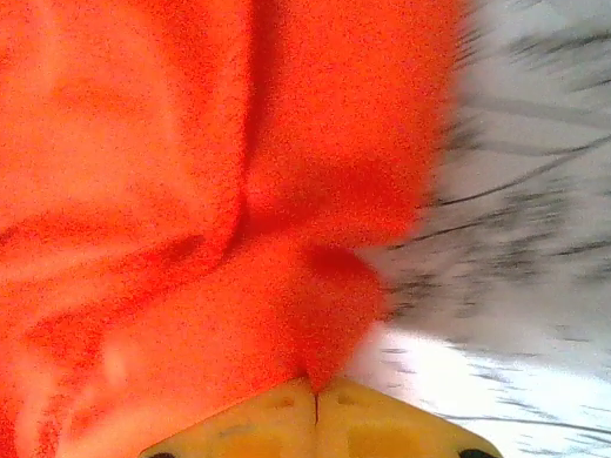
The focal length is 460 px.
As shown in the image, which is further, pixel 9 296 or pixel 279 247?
pixel 9 296

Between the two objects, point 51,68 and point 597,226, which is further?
point 51,68

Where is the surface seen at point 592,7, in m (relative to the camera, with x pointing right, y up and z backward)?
(0.049, 0.038, -0.076)

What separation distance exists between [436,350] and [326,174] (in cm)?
4.8

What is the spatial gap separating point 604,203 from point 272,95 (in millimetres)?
69

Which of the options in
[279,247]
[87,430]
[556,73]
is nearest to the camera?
[556,73]

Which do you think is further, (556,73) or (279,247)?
(279,247)

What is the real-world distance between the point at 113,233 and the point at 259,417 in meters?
0.071

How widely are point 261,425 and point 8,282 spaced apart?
0.105 meters

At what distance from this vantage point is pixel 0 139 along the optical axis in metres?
0.129

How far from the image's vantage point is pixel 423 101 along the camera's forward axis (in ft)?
0.295

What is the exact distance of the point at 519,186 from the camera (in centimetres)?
8.8

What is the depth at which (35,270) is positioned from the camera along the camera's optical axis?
13.2cm

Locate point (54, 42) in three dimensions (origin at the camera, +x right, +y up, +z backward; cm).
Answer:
(-6.3, 4.7, -11.4)

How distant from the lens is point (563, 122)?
83mm

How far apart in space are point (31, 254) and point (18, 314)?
0.068 feet

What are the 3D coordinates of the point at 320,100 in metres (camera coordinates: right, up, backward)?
(0.003, 0.027, -0.095)

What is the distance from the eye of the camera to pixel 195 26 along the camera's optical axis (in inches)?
3.94

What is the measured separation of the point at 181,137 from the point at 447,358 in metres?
0.079

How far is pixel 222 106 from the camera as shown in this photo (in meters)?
0.101

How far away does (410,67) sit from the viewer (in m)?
0.088

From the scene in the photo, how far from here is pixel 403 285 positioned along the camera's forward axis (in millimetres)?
104

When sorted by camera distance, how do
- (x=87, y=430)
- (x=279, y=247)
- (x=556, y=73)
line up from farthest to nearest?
1. (x=87, y=430)
2. (x=279, y=247)
3. (x=556, y=73)
